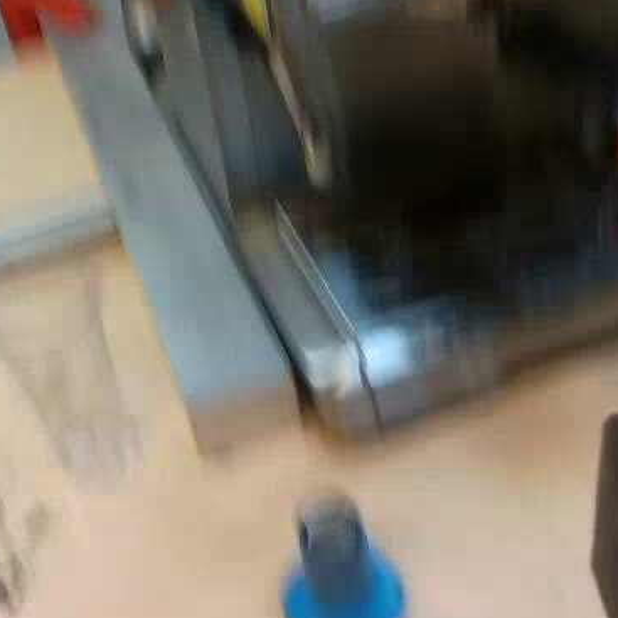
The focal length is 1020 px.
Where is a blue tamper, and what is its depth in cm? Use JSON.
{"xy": [344, 602], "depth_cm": 39.2}
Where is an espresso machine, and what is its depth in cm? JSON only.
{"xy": [435, 66], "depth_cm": 51.1}
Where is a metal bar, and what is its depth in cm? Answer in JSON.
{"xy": [19, 236], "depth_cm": 61.3}
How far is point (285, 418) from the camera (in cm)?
47.7
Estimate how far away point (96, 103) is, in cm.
65.1
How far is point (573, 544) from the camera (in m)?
0.431
